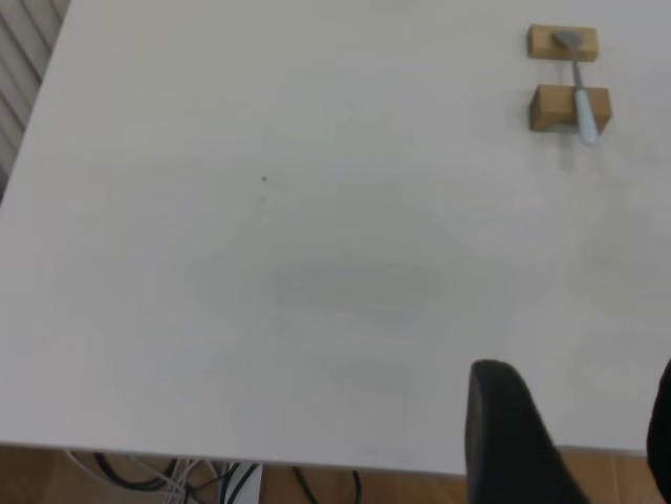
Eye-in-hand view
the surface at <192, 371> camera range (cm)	48
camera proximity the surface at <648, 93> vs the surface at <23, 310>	surface at <23, 310>
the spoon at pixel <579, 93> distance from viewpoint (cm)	55
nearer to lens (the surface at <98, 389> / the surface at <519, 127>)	surface at <98, 389>
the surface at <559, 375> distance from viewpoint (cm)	48
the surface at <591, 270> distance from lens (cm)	51
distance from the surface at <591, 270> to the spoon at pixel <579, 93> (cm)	15
